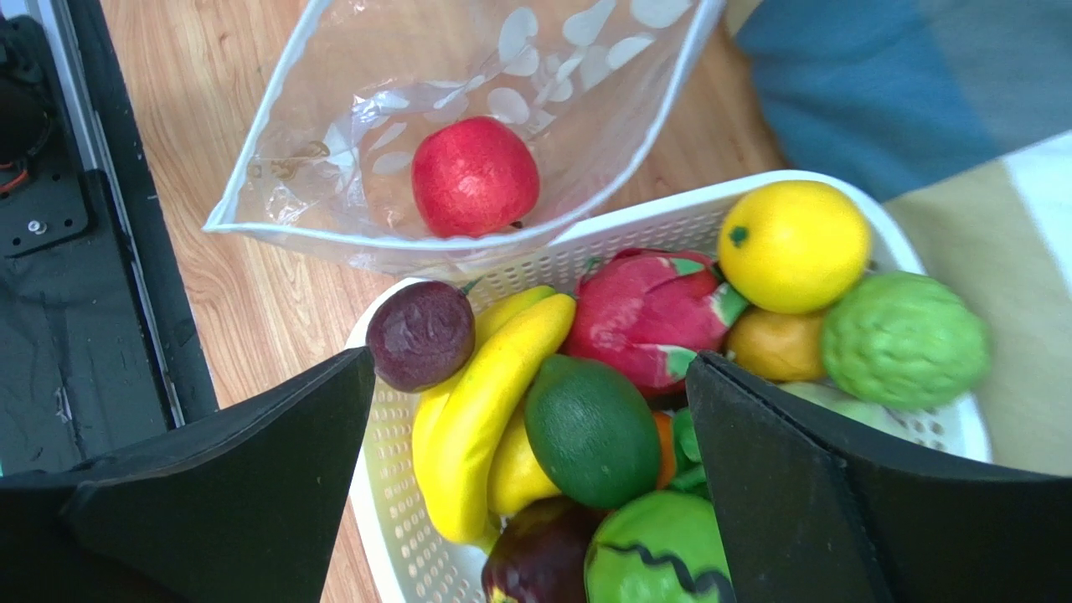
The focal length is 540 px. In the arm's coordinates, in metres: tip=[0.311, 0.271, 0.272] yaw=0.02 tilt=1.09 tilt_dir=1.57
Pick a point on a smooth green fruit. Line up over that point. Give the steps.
Smooth green fruit: pixel (592, 428)
Where the gripper would land: (522, 387)
Gap right in the picture ≈ 0.036 m
Gap up in the picture ≈ -0.022 m
Picture right, in the arm's axes = (cos(yaw), sin(yaw)) = (cos(0.02), sin(0.02)) = (1.000, 0.020)
Picture up, in the arm's axes = (-sin(yaw), cos(yaw)) = (-0.020, 1.000)
Move = gap right · picture right + gap up · picture up = 0.036 · (1.000, 0.020) + (-0.022) · (-0.020, 1.000) = (0.036, -0.021) m
Target = tip + move = (0.311, 0.271) + (0.036, -0.021) = (0.347, 0.250) m
Distance to move = √(0.036² + (-0.021)²) = 0.042 m
Lined up to begin with (within 0.02 m)? 0.042 ≥ 0.02, so no
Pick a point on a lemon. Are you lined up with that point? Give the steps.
Lemon: pixel (792, 245)
Where the gripper would land: (522, 387)
Gap right in the picture ≈ 0.145 m
Gap up in the picture ≈ 0.073 m
Picture right, in the arm's axes = (cos(yaw), sin(yaw)) = (cos(0.02), sin(0.02)) = (1.000, 0.020)
Picture up, in the arm's axes = (-sin(yaw), cos(yaw)) = (-0.020, 1.000)
Move = gap right · picture right + gap up · picture up = 0.145 · (1.000, 0.020) + 0.073 · (-0.020, 1.000) = (0.144, 0.076) m
Target = tip + move = (0.311, 0.271) + (0.144, 0.076) = (0.455, 0.347) m
Distance to move = √(0.144² + 0.076²) = 0.163 m
Lined up (within 0.02 m)? 0.163 ≥ 0.02, so no
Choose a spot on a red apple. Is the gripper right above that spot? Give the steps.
Red apple: pixel (475, 176)
Where the gripper would land: (522, 387)
Gap right in the picture ≈ -0.027 m
Gap up in the picture ≈ 0.118 m
Picture right, in the arm's axes = (cos(yaw), sin(yaw)) = (cos(0.02), sin(0.02)) = (1.000, 0.020)
Picture up, in the arm's axes = (-sin(yaw), cos(yaw)) = (-0.020, 1.000)
Move = gap right · picture right + gap up · picture up = -0.027 · (1.000, 0.020) + 0.118 · (-0.020, 1.000) = (-0.029, 0.117) m
Target = tip + move = (0.311, 0.271) + (-0.029, 0.117) = (0.282, 0.388) m
Distance to move = √((-0.029)² + 0.117²) = 0.121 m
Lined up (within 0.02 m)? 0.121 ≥ 0.02, so no
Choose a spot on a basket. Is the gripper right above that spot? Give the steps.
Basket: pixel (592, 239)
Where the gripper would land: (522, 387)
Gap right in the picture ≈ 0.044 m
Gap up in the picture ≈ 0.090 m
Picture right, in the arm's axes = (cos(yaw), sin(yaw)) = (cos(0.02), sin(0.02)) = (1.000, 0.020)
Picture up, in the arm's axes = (-sin(yaw), cos(yaw)) = (-0.020, 1.000)
Move = gap right · picture right + gap up · picture up = 0.044 · (1.000, 0.020) + 0.090 · (-0.020, 1.000) = (0.042, 0.091) m
Target = tip + move = (0.311, 0.271) + (0.042, 0.091) = (0.353, 0.362) m
Distance to move = √(0.042² + 0.091²) = 0.100 m
Lined up (within 0.02 m)? 0.100 ≥ 0.02, so no
